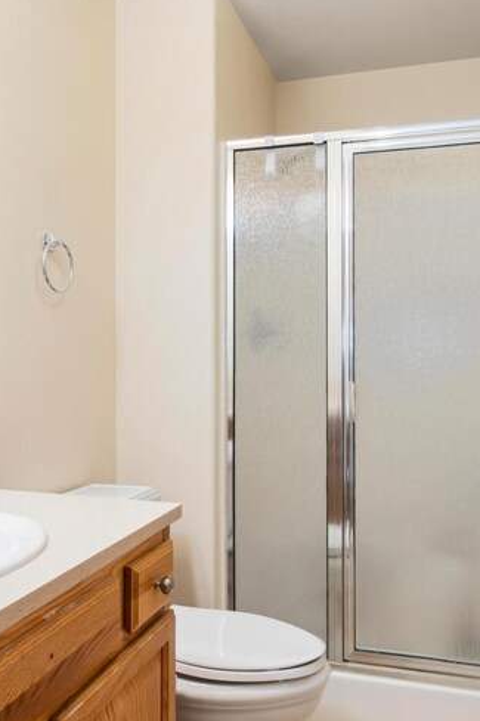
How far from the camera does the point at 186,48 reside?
2.21m

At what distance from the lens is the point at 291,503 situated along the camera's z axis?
2.26m

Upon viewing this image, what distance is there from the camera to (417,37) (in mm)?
2613

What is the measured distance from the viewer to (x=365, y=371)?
2.19m

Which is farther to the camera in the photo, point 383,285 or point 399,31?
point 399,31

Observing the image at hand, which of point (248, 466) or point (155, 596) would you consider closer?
point (155, 596)

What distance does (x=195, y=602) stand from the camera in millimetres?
2267

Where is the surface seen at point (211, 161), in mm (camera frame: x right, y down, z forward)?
(-94, -657, 2207)

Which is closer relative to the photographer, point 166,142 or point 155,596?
point 155,596

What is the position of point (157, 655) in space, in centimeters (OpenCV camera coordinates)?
(-15, 53, 122)

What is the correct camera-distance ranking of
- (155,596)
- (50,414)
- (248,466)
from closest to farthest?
(155,596) < (50,414) < (248,466)

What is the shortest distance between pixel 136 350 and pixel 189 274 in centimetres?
32

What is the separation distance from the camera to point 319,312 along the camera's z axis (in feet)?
7.33

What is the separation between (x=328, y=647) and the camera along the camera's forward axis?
222cm

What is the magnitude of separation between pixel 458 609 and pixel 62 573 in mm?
1594

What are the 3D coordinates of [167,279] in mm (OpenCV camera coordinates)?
(-245, -274, 2265)

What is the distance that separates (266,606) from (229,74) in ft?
6.02

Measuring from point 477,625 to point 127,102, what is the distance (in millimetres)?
2041

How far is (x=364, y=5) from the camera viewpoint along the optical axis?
2364mm

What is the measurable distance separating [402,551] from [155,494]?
31.8 inches

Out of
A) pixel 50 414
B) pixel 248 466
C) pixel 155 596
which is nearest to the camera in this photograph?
pixel 155 596

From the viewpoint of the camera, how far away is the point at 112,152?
2.28 m

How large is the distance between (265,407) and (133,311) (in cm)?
55
